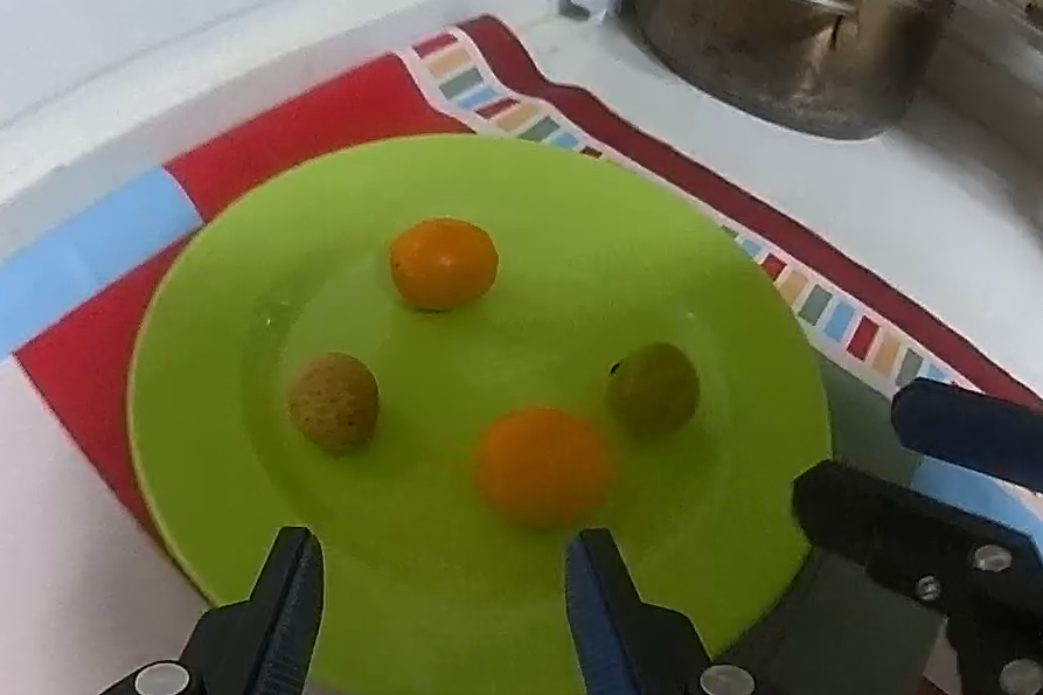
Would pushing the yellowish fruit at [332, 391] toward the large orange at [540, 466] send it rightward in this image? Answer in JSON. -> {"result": "yes"}
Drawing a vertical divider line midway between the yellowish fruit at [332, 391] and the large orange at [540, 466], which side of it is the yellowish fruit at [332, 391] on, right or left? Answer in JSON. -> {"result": "left"}
